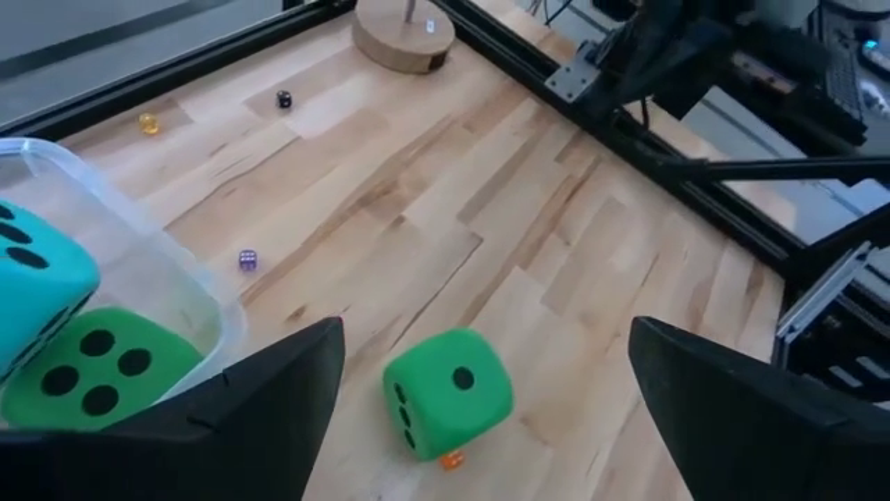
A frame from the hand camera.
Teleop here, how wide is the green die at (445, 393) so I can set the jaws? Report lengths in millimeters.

99

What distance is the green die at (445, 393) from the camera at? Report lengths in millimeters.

323

